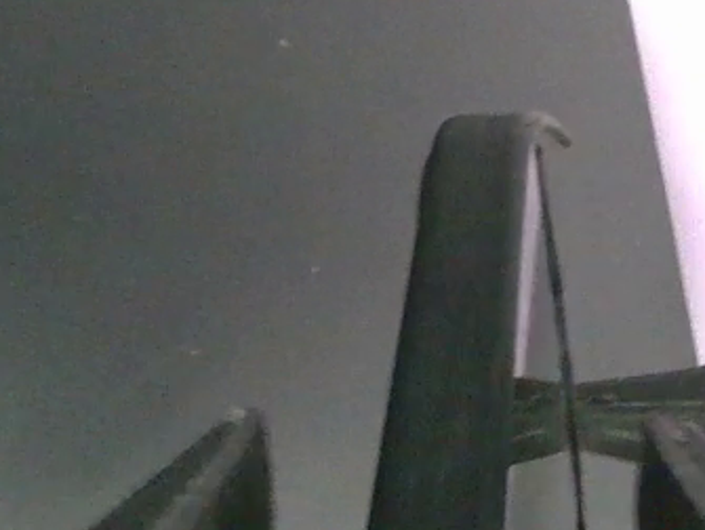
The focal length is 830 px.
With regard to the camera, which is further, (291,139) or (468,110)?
(468,110)

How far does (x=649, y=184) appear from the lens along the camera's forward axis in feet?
1.834

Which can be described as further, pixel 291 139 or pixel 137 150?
pixel 291 139

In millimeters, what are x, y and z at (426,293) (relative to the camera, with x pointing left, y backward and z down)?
(-8, -87, 3)

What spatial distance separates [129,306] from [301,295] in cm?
6.7

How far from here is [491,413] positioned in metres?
0.079

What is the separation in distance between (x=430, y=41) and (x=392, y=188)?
3.30 inches

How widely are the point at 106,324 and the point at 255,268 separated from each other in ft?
0.187

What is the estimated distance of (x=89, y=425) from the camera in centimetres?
22.8

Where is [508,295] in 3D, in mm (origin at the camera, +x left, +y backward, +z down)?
(-16, -86, 3)

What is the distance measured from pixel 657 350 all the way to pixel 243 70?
1.180 feet

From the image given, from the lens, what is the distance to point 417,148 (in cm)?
35.6

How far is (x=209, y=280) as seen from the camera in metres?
0.263

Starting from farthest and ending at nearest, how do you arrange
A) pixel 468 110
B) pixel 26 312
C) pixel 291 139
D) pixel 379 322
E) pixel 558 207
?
pixel 558 207, pixel 468 110, pixel 379 322, pixel 291 139, pixel 26 312

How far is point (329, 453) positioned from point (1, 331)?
12.0 centimetres

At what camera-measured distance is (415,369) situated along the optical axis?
0.083 meters

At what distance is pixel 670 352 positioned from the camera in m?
0.542

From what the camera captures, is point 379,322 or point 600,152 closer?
point 379,322

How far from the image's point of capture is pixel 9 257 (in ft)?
0.713

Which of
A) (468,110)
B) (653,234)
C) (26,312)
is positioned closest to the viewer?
(26,312)

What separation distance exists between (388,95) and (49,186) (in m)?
0.159

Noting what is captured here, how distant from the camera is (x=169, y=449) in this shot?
0.805 ft

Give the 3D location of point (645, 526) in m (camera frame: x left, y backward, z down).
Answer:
(-0.033, -0.093, 0.030)
